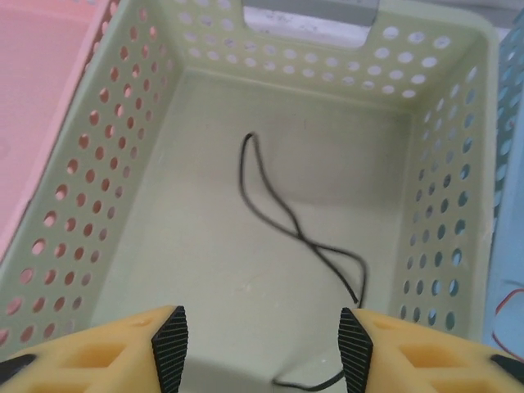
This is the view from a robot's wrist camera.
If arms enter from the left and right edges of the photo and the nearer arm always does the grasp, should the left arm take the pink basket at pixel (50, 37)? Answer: yes
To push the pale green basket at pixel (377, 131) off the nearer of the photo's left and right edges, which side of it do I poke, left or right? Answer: left
